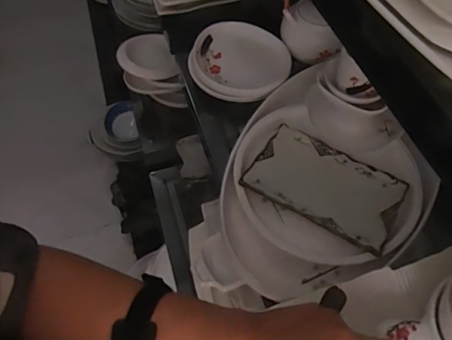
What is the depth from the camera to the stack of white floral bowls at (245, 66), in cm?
78.8
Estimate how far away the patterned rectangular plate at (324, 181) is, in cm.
61.8
